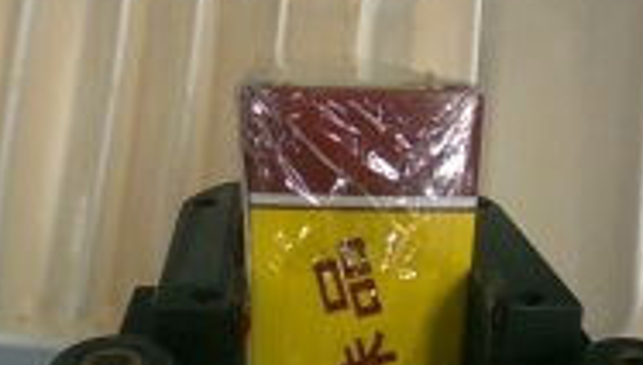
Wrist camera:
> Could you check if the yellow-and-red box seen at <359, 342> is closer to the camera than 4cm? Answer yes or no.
No.
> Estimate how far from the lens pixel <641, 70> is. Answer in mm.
About 198mm.
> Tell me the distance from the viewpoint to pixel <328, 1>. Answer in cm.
It's about 27.5cm away.
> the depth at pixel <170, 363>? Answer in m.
Pixel <170, 363> sits about 0.072m away.
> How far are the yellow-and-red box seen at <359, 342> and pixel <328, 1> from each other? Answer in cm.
The distance is about 20.6cm.
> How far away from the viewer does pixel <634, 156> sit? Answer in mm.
194mm or so.
